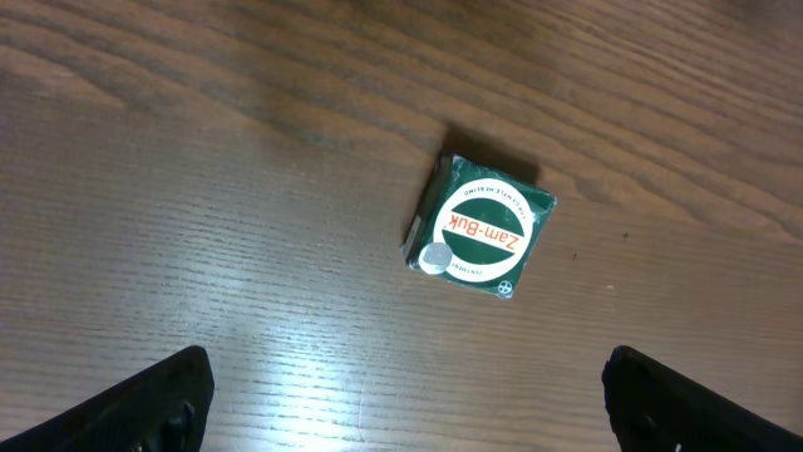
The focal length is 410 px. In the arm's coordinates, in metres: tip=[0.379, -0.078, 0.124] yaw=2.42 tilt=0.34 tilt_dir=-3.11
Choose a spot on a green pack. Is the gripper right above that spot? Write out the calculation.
Green pack: pixel (483, 212)
Going straight down, the gripper lands at: (340, 235)
Offset right in the image: about 0.070 m
Offset up in the image: about 0.015 m
Image right, in the arm's axes = (cos(yaw), sin(yaw)) = (cos(2.42), sin(2.42)) = (-0.751, 0.661)
Image up, in the arm's axes = (-sin(yaw), cos(yaw)) = (-0.661, -0.751)
Move = offset right * image right + offset up * image up = 0.070 * (-0.751, 0.661) + 0.015 * (-0.661, -0.751) = (-0.062, 0.035) m
Goal = tip + move = (0.379, -0.078) + (-0.062, 0.035) = (0.317, -0.043) m
Distance to move = sqrt((-0.062)^2 + 0.035^2) = 0.071 m
Lined up (within 0.02 m)? 0.071 >= 0.02, so no
